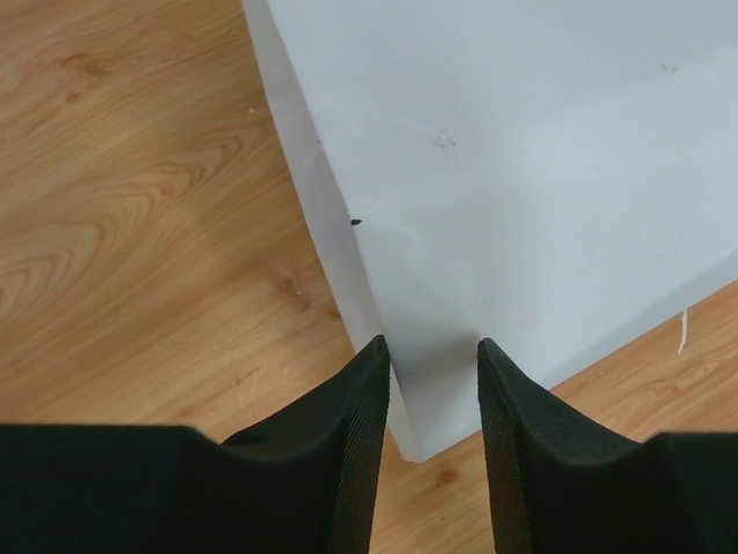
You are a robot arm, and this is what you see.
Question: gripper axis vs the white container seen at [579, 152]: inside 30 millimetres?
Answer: No.

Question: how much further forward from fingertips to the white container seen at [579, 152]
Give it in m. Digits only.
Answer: 0.039

